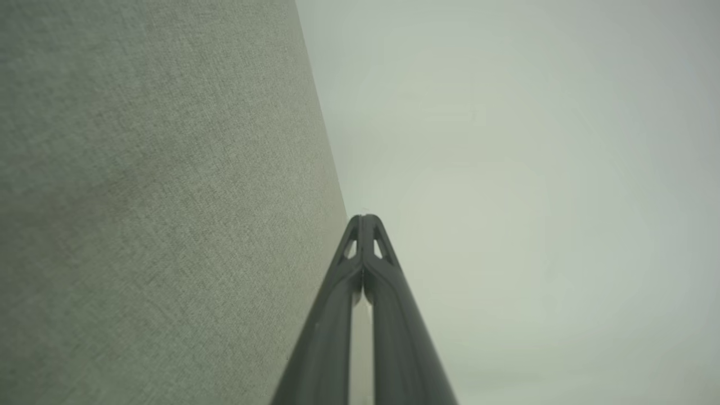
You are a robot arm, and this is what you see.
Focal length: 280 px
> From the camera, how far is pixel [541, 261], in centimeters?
68.3 cm
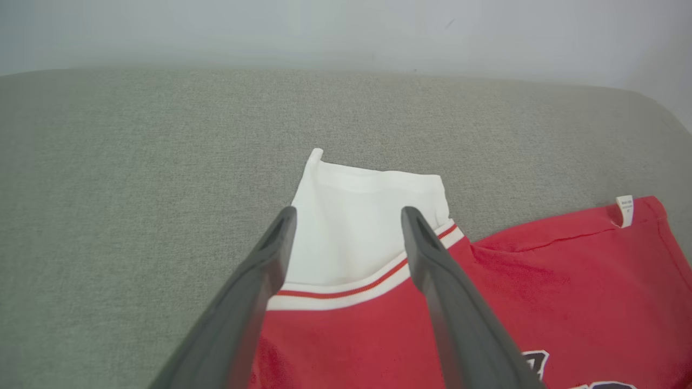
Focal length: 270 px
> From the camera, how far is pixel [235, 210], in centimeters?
20.0 cm
